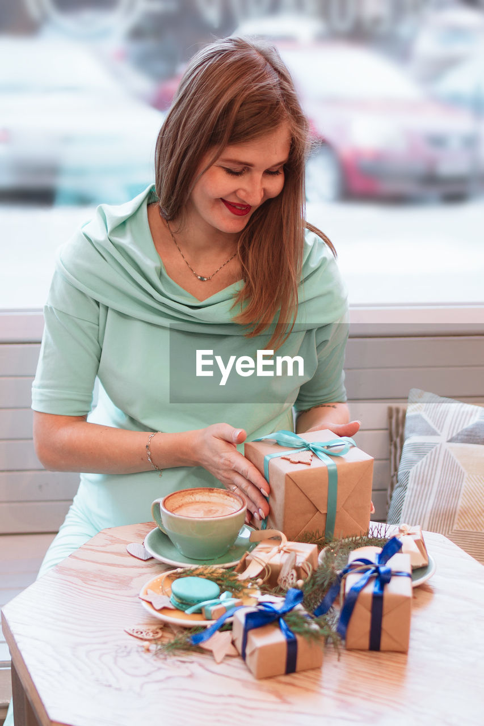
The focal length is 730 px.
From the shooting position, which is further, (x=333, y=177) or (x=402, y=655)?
(x=333, y=177)

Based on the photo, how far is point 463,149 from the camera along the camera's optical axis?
2.14 m

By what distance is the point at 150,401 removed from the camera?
144cm

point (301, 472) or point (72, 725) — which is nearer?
point (72, 725)

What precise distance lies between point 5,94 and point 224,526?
55.9 inches

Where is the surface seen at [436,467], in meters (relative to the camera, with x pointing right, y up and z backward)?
(0.48, -0.26, -1.81)

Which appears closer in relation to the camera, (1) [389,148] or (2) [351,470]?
(2) [351,470]

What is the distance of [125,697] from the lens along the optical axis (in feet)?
2.56

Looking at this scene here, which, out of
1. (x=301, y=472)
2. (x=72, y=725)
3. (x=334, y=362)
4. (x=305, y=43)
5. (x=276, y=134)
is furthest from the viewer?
(x=305, y=43)

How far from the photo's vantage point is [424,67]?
203 cm

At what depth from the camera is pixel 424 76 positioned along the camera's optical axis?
2035mm

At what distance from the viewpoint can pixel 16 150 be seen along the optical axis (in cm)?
195

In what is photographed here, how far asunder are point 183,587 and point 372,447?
1189 mm

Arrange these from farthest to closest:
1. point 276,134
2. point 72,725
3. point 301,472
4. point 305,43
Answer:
point 305,43 → point 276,134 → point 301,472 → point 72,725

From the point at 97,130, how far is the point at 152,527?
47.0 inches

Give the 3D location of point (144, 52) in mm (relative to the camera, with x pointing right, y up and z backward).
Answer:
(-257, 817, -1918)

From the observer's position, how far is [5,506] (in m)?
1.91

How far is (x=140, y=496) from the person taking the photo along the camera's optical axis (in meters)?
1.40

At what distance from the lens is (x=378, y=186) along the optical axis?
83.4 inches

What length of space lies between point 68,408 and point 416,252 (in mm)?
1226

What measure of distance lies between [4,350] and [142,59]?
0.84m

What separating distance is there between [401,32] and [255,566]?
1.62 metres

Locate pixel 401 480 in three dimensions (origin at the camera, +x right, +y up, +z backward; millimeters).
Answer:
(406, -298, -1854)
